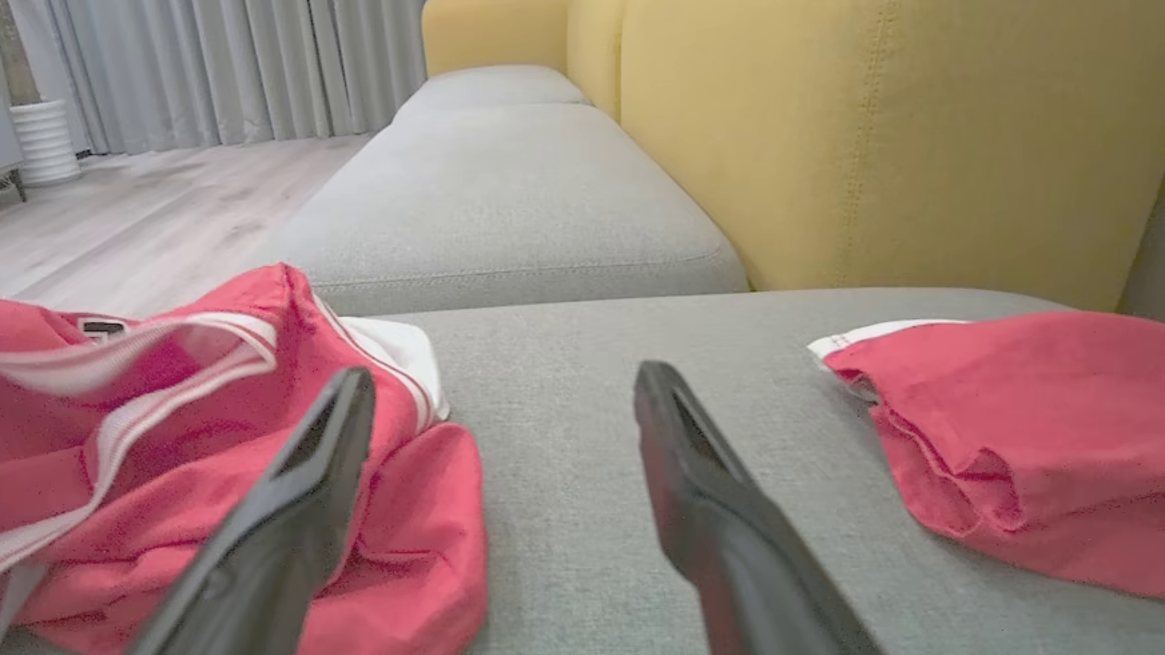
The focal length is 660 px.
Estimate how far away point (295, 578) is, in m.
0.076
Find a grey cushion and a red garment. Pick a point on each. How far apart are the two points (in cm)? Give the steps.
Grey cushion: pixel (497, 207), depth ≈ 76.3 cm
Red garment: pixel (1102, 451), depth ≈ 21.6 cm
Offset in the image plane ≈ 27.5 cm
Depth offset = 76.3 - 21.6 = 54.7 cm
Straight-line distance = √(offset in the image plane² + depth offset²) = √(27.5² + 54.7²) = 61.2 cm
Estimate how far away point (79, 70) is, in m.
3.535
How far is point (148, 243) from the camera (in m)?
2.039
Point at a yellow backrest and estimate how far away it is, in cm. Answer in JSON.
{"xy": [913, 47], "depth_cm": 51.5}
